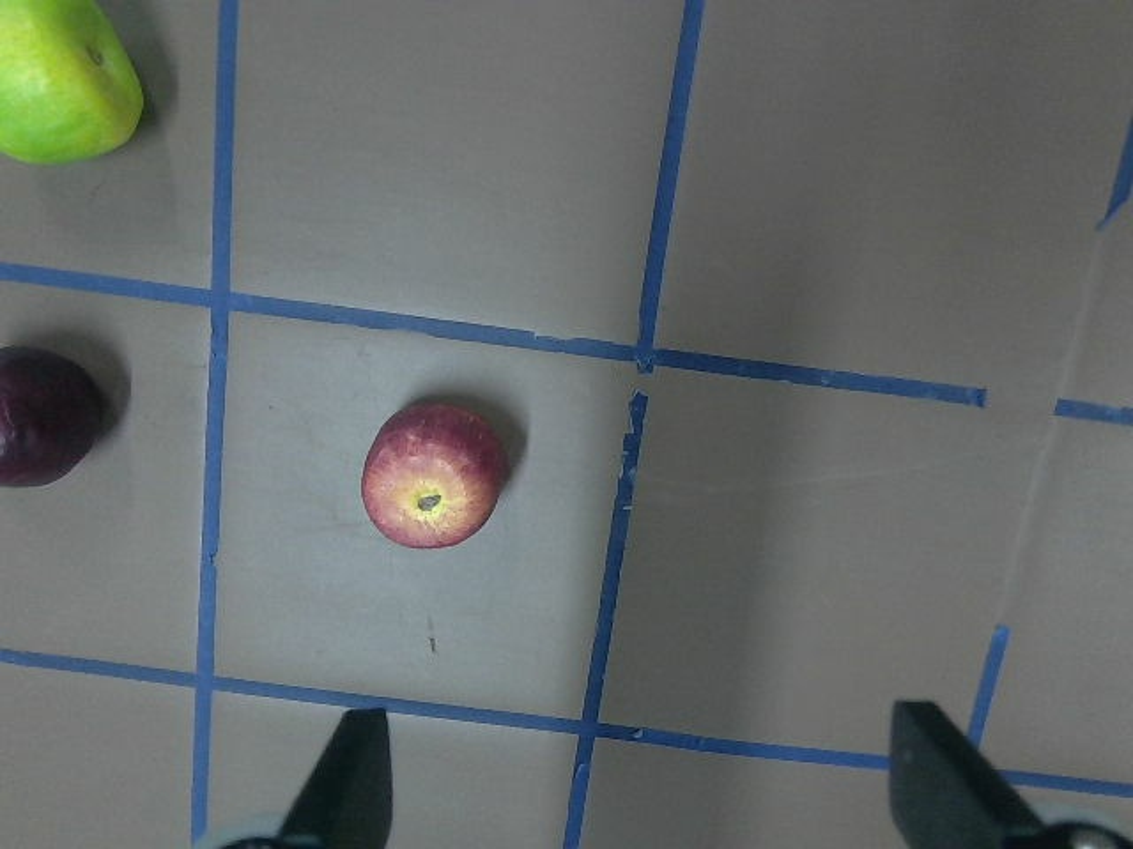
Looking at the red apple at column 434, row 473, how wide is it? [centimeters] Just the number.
6.9

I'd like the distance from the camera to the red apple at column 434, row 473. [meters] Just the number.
0.415

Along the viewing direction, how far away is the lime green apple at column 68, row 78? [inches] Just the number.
14.7

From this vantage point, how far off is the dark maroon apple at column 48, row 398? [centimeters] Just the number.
42.3

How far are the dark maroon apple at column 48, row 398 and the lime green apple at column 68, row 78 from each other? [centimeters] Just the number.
15.8

